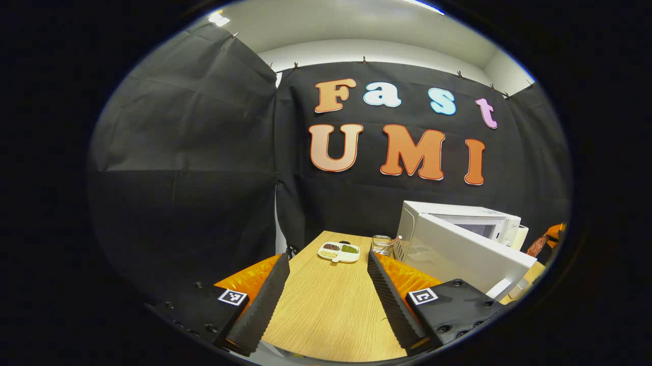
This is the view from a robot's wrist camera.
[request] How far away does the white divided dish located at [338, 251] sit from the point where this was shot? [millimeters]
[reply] Approximately 596 mm
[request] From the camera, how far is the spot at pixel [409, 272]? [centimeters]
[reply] Approximately 9.9 cm
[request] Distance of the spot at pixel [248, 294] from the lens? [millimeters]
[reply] Approximately 73 mm
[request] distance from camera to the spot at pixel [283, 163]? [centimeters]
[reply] Approximately 108.9 cm
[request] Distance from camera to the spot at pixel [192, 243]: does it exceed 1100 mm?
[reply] No
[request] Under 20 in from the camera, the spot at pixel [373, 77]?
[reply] No
